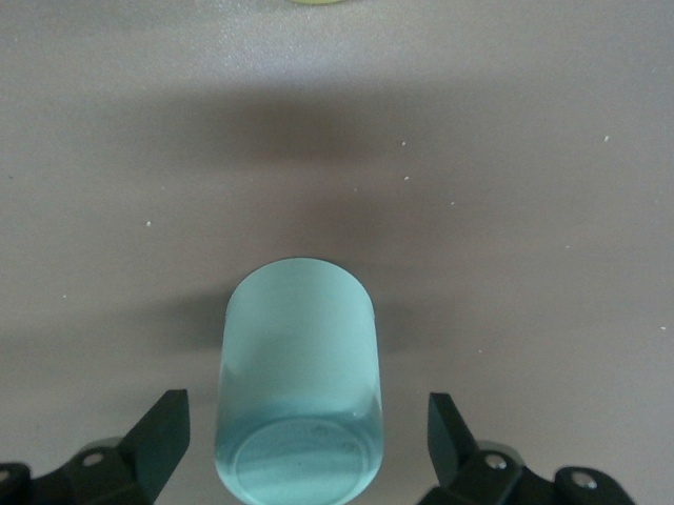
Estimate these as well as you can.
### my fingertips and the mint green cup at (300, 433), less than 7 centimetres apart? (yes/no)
yes

